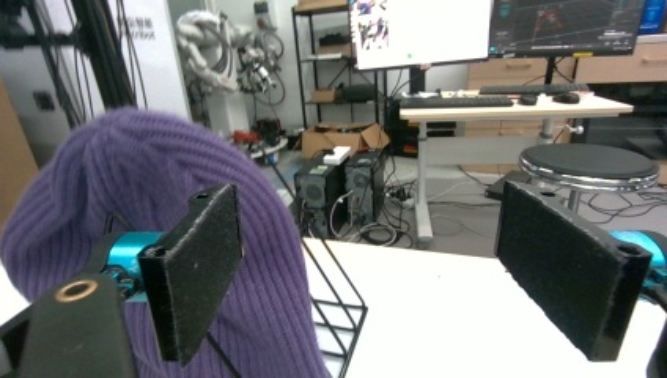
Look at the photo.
Operator: Which of the spot at pixel column 384, row 125 and the spot at pixel column 285, row 340 is the camera farther from?
Robot: The spot at pixel column 384, row 125.
Operator: Between the spot at pixel column 604, row 282 and the spot at pixel column 214, row 48, what's the distance? Roughly is fine.
Robot: 304 cm.
Operator: the spot at pixel column 431, row 87 or the spot at pixel column 428, row 54 nearer to camera
Robot: The spot at pixel column 428, row 54.
Operator: As seen in the photo, which lies farther from the camera: the spot at pixel column 390, row 194 or the spot at pixel column 214, row 48?
Robot: The spot at pixel column 214, row 48.
